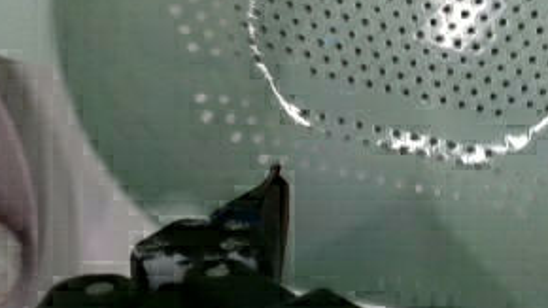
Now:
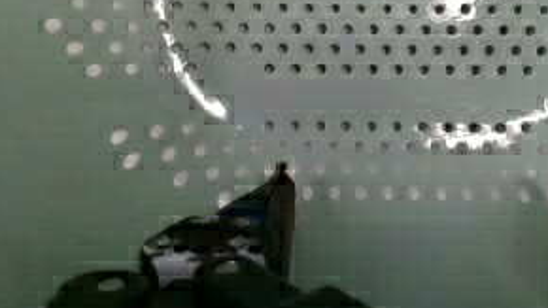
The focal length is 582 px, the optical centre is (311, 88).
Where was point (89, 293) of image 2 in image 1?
on the gripper
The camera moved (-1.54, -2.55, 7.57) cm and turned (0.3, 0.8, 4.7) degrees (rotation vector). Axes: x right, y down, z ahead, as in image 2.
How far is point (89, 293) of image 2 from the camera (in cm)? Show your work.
In image 1: it moves with the camera, so can't triangulate
Depth: about 9.5 cm
